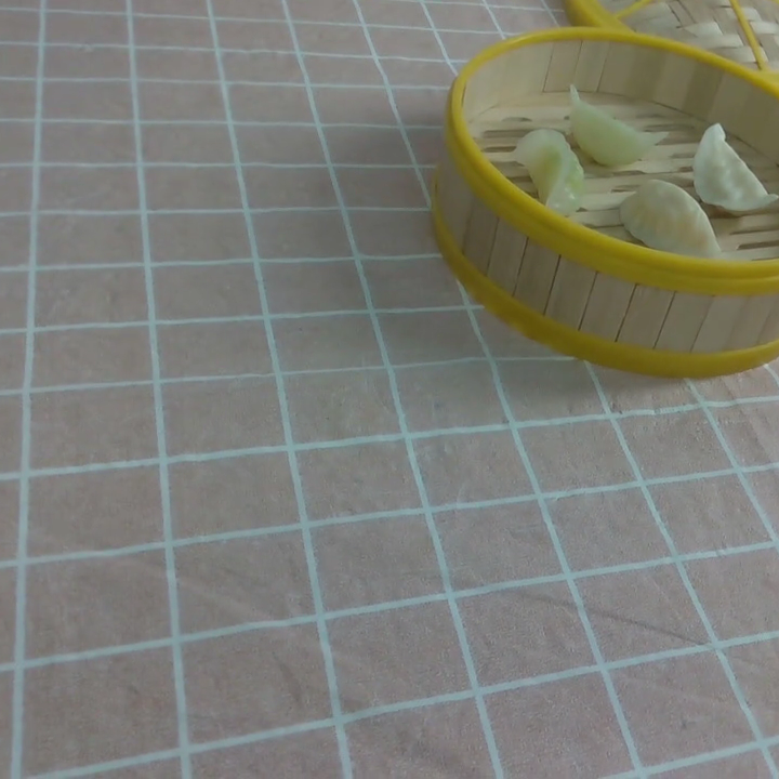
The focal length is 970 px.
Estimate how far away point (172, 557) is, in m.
0.36
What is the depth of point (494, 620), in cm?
36.8
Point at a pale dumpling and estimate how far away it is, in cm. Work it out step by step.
Location: (665, 220)
Endpoints: (621, 202), (715, 233)
Size in pixels = √((715 − 621)² + (233 − 202)²) = 99 px
Physical size ≈ 5.2 cm
Depth = focal length × physical size ÷ size in pixels = 970 × 5.2 ÷ 99 = 50.9 cm
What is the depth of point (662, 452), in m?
0.45
